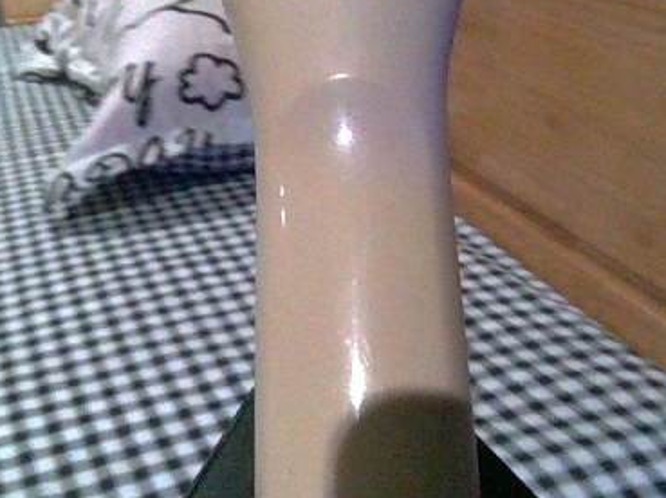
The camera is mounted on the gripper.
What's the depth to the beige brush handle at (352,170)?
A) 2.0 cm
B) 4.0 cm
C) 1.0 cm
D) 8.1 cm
D) 8.1 cm

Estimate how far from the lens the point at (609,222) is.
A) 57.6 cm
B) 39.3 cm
A) 57.6 cm

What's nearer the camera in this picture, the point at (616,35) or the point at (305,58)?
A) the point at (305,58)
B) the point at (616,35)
A) the point at (305,58)

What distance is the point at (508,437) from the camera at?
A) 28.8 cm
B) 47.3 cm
B) 47.3 cm

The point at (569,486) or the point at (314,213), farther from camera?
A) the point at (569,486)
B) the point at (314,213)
A) the point at (569,486)

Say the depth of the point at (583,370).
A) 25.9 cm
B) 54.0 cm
B) 54.0 cm

